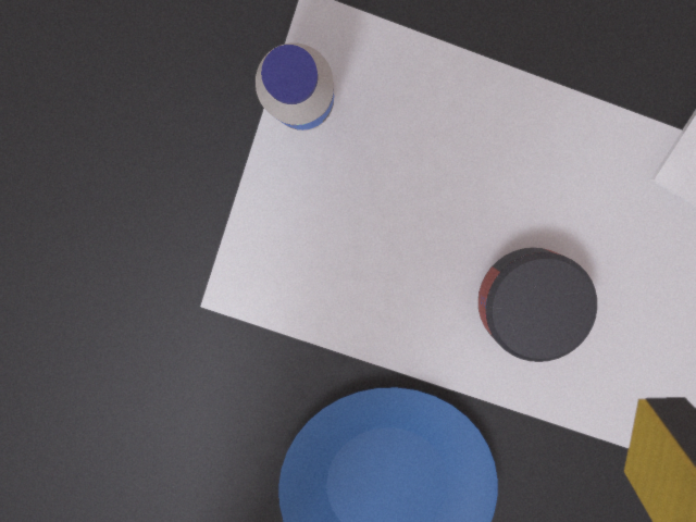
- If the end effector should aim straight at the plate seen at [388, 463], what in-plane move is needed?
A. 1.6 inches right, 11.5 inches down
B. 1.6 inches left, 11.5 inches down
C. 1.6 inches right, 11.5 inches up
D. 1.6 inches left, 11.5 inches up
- A
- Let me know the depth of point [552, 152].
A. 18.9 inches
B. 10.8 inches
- A
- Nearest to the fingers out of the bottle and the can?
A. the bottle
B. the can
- A
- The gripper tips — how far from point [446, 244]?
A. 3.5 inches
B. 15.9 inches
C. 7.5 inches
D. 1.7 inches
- B
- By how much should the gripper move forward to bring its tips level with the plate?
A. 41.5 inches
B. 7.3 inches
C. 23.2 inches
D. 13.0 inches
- D
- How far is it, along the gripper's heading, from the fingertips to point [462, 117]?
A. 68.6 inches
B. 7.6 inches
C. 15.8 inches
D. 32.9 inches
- C
